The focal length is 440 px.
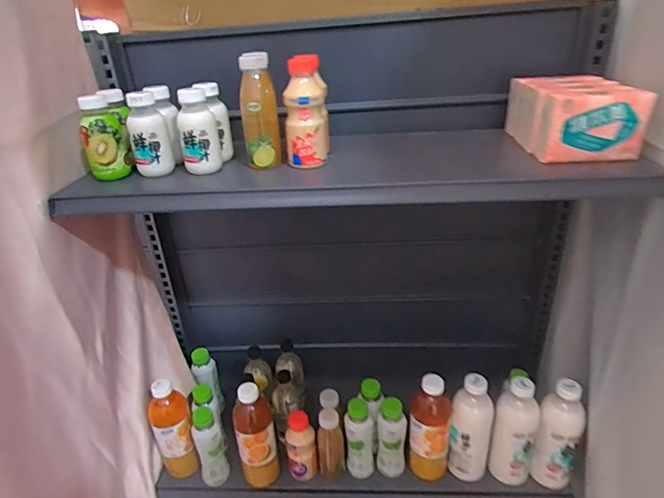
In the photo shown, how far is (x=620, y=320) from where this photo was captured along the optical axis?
744mm

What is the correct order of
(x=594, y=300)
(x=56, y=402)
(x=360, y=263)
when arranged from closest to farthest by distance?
(x=56, y=402), (x=594, y=300), (x=360, y=263)

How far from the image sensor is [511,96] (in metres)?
0.803

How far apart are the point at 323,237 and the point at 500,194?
0.536 m

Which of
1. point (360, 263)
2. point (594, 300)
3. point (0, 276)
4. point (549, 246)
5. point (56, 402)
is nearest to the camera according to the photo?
point (0, 276)

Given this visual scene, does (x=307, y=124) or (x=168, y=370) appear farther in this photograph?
(x=168, y=370)

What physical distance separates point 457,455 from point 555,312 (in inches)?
15.39

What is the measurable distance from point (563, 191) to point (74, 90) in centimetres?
78.3

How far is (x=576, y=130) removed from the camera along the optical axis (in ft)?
2.136

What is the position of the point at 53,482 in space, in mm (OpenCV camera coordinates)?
(-447, 375, 694)

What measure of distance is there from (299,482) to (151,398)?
14.53 inches

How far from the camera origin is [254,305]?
1130 millimetres

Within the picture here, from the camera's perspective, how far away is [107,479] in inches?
31.61

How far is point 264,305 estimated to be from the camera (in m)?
1.131

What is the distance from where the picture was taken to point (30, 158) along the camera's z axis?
64.4 centimetres

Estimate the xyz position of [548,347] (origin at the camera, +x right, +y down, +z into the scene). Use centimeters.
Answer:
(51.7, 23.6, 106.9)

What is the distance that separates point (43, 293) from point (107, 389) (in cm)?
24.0

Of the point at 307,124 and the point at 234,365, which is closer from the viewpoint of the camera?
the point at 307,124

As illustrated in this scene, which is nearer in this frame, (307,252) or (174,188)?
(174,188)

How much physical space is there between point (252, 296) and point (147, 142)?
1.756 feet

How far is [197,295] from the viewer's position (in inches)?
43.12

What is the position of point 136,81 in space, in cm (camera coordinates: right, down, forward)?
(-38.6, -33.0, 85.7)

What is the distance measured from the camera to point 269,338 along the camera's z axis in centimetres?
115.4
